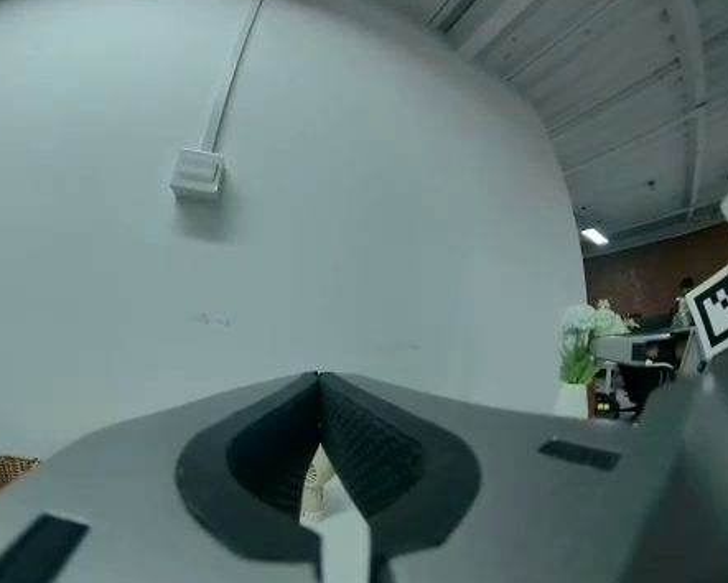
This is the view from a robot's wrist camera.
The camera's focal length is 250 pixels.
I need the actual distance from pixel <229, 312> to pixel <233, 326>, not the on-screen one.
(1) 0.8 cm
(2) 2.8 cm
(3) 1.5 cm
2
Given pixel <511, 84> and pixel <503, 251>, return the one farther from the camera.
(1) pixel <511, 84>
(2) pixel <503, 251>
1
Report the point-to-point distance between pixel <503, 251> and pixel <172, 422>.
(1) 99.1 cm
(2) 15.3 cm
(3) 28.6 cm
(4) 53.2 cm
1
Compare the depth of pixel <503, 119> and pixel <233, 326>. Which is farther?
(1) pixel <233, 326>
(2) pixel <503, 119>
2
